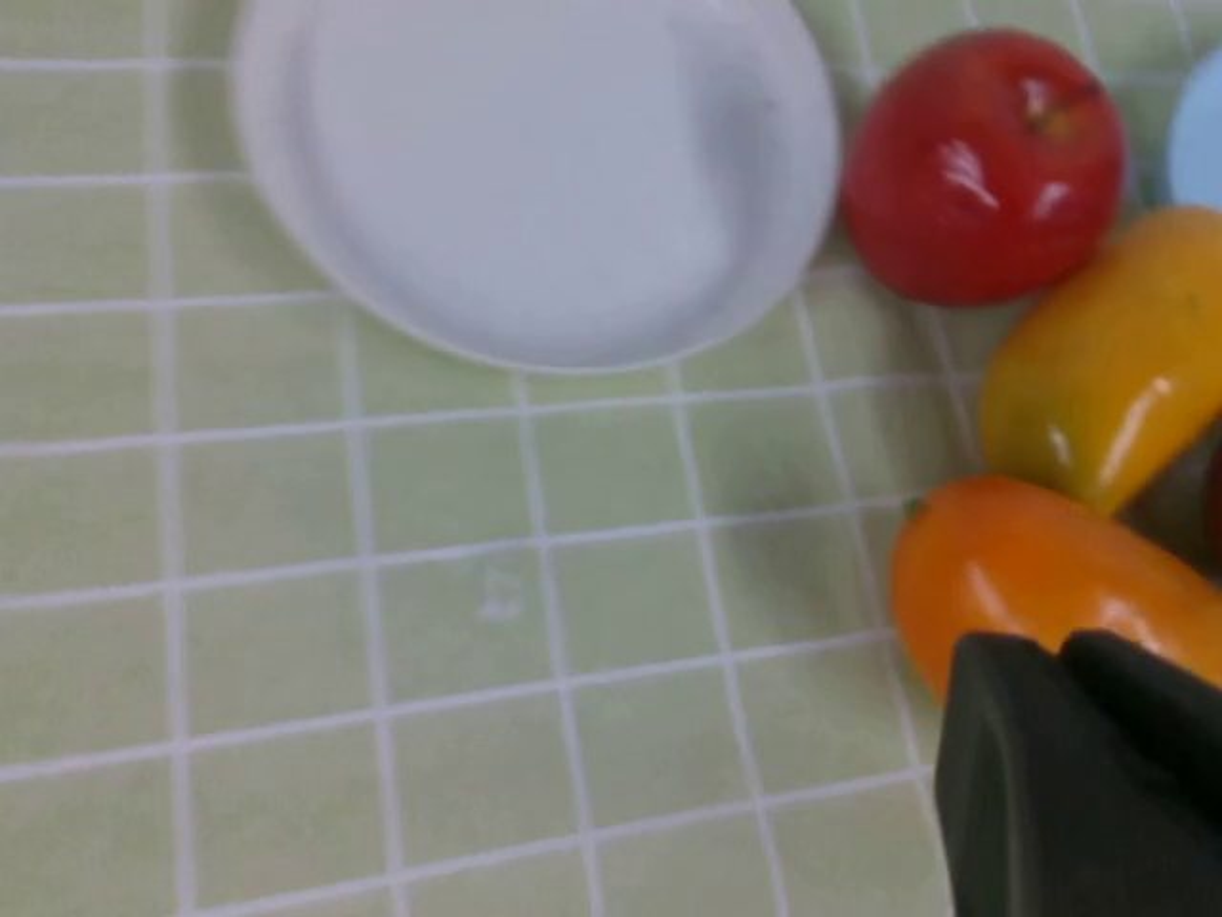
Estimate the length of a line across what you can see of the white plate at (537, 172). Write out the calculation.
Actual size: about 17.1 cm
Edges: (256, 185), (835, 185)
Size in the image = 835 - 256 = 579 px
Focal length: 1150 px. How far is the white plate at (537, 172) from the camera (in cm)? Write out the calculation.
Distance from the camera = focal length * actual size / size in the image = 1150 * 17.1 / 579 = 34.0 cm
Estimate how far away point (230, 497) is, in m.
0.305
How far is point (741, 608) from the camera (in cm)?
32.5
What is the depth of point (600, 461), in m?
0.331
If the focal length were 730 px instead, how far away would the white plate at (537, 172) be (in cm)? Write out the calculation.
Distance from the camera = focal length * actual size / size in the image = 730 * 17.1 / 579 = 21.6 cm
